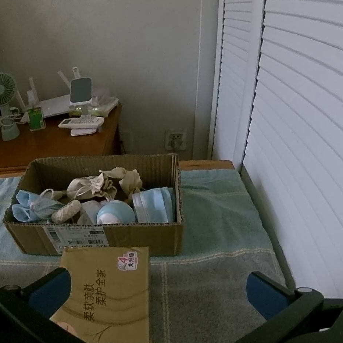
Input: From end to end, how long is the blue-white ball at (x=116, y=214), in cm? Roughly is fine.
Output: 4 cm
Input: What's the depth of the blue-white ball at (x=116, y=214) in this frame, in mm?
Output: 323 mm
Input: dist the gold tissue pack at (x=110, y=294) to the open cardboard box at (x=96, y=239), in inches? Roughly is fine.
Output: 4 in
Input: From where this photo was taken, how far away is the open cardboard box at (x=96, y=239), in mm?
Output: 326 mm
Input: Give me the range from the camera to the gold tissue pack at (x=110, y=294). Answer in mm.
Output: 245 mm
